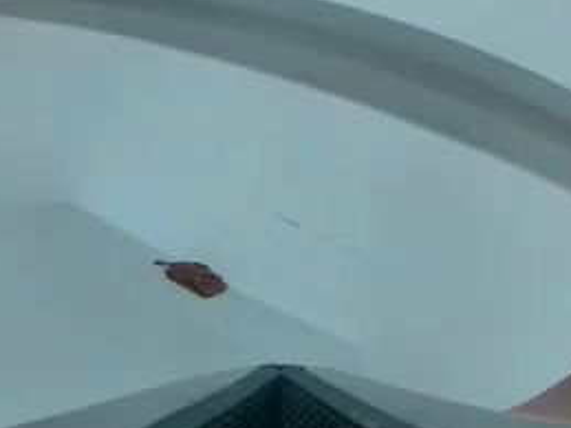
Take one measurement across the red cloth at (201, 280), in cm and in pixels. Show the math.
Physical size ≈ 17.8 cm
Endpoints: (165, 260), (223, 292)
Apparent size = √((223 − 165)² + (292 − 260)²) = 66 px
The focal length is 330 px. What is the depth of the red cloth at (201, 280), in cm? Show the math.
Distance from the camera = focal length × physical size ÷ apparent size = 330 × 17.8 ÷ 66 = 89.0 cm
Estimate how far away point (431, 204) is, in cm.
67.6
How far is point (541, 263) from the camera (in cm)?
60.1
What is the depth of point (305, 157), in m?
0.762
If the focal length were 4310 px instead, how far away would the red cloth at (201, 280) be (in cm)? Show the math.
Distance from the camera = focal length × physical size ÷ apparent size = 4310 × 17.8 ÷ 66 = 1162.4 cm
